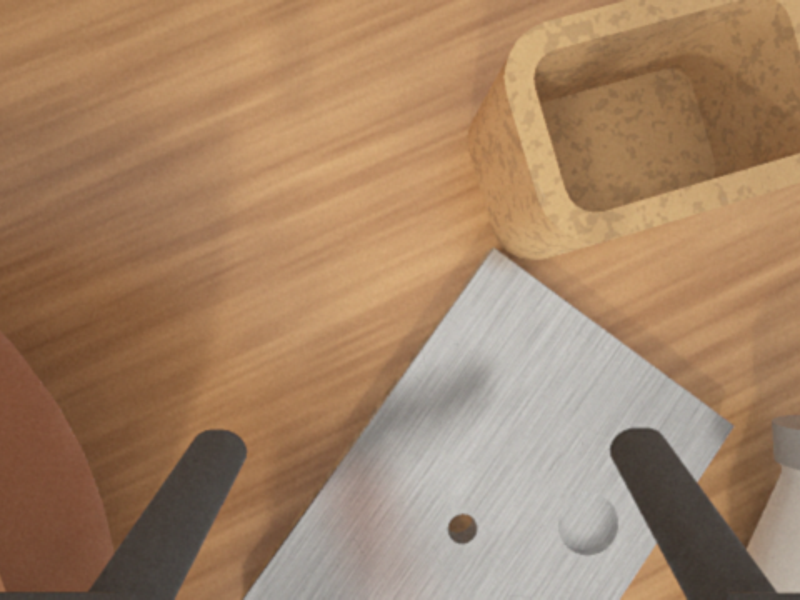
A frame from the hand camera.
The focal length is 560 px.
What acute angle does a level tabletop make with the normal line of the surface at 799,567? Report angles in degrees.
25

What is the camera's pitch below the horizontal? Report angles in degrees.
86

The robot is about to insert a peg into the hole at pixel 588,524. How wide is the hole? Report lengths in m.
0.022

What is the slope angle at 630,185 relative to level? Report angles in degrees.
0

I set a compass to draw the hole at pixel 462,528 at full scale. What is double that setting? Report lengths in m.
0.010

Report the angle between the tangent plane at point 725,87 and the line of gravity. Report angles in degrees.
0

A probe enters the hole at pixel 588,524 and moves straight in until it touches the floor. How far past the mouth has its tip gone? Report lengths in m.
0.005

